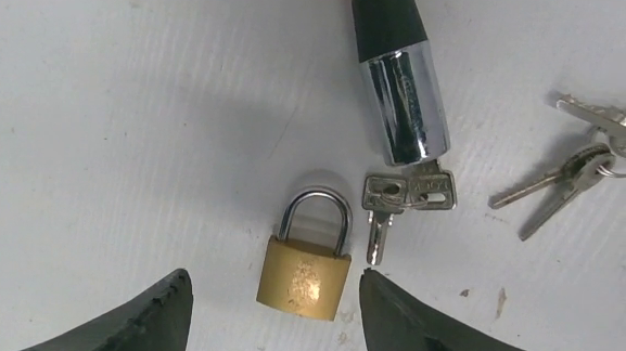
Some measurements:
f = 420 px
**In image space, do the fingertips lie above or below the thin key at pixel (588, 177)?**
below

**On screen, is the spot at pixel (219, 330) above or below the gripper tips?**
below

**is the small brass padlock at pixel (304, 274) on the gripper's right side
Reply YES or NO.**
YES

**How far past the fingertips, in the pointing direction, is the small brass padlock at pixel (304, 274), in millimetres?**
20 millimetres

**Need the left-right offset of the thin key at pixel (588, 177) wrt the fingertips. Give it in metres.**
right by 0.12 metres

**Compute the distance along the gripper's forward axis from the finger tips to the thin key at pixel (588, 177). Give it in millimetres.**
35 millimetres

